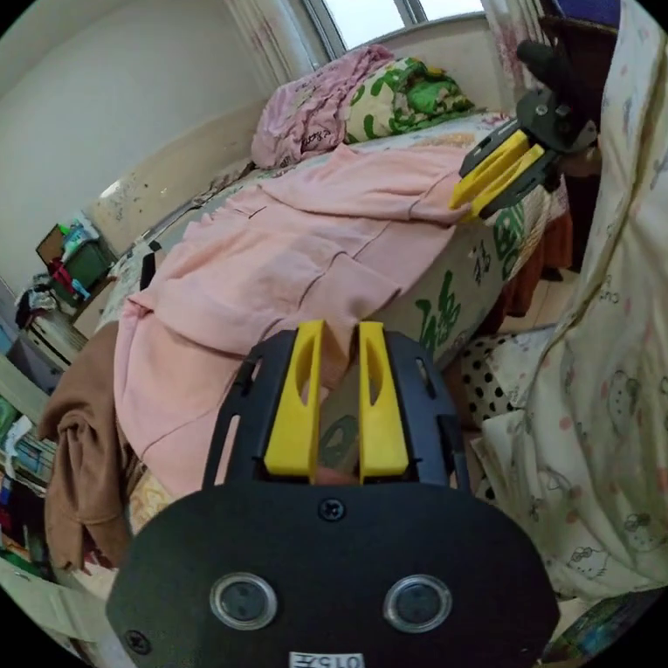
**Question:** the depth at pixel (x=258, y=152)?
a) 94.1 centimetres
b) 173.2 centimetres
**Answer:** b

**Question:** At what distance from the camera does pixel (x=437, y=190) appear?
a) 39.4 centimetres
b) 81.8 centimetres
c) 19.0 centimetres
**Answer:** a

**Question:** For this image, determine the depth of pixel (x=130, y=210).
a) 207.2 centimetres
b) 141.4 centimetres
c) 96.5 centimetres
d) 65.9 centimetres
**Answer:** a

**Question:** What is the depth value of pixel (x=250, y=139)?
a) 139.5 centimetres
b) 77.3 centimetres
c) 251.8 centimetres
**Answer:** c

**Question:** Which one is more distant from the lens: pixel (x=509, y=266) or pixel (x=368, y=123)?
a) pixel (x=509, y=266)
b) pixel (x=368, y=123)
**Answer:** b

**Question:** From where this photo was taken, how far away is pixel (x=414, y=227)?
a) 36.9 centimetres
b) 164.2 centimetres
c) 60.7 centimetres
d) 99.8 centimetres
**Answer:** a

**Question:** Please estimate how far pixel (x=368, y=123) lies from pixel (x=414, y=227).
a) 49.0 centimetres
b) 203.2 centimetres
c) 78.7 centimetres
d) 126.4 centimetres
**Answer:** d

